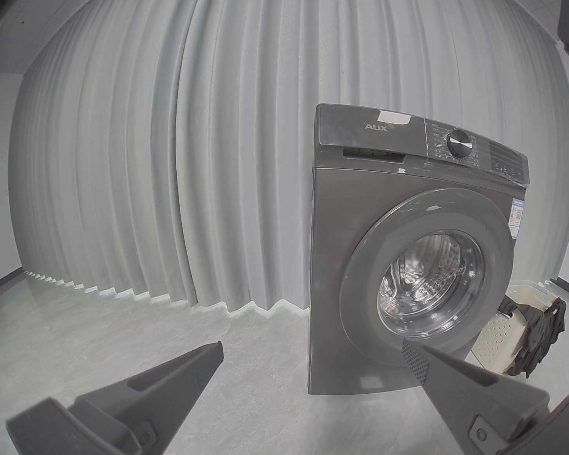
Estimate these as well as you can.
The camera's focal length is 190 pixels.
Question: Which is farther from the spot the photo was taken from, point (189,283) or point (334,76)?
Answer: It's point (189,283).

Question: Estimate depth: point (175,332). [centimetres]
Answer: I'd say 83.4 cm.

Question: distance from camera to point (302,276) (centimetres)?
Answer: I'd say 95.1 cm.

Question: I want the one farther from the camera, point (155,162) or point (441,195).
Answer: Point (155,162), by depth.

